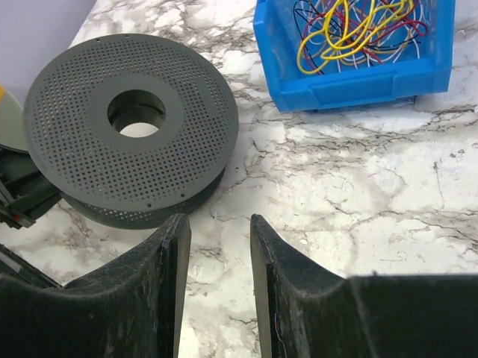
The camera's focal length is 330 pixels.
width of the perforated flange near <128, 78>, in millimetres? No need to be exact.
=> 196 mm
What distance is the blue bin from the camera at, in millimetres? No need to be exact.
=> 266 mm
